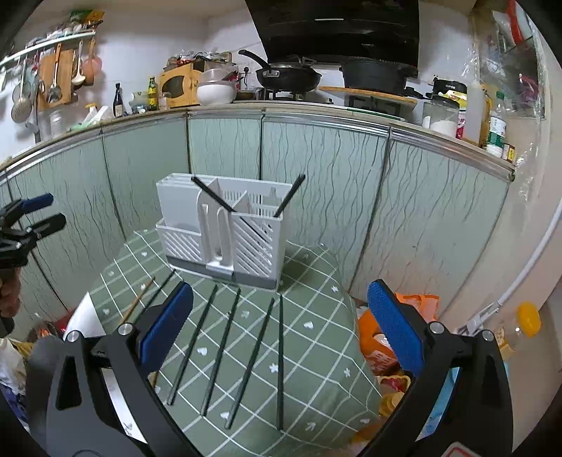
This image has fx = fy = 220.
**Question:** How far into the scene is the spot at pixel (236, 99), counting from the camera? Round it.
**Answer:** 36 inches.

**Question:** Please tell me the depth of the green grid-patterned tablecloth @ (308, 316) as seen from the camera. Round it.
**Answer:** 14 inches.

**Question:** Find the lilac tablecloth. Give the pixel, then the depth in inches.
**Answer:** Not in this picture.

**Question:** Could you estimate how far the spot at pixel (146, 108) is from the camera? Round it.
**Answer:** 42 inches.

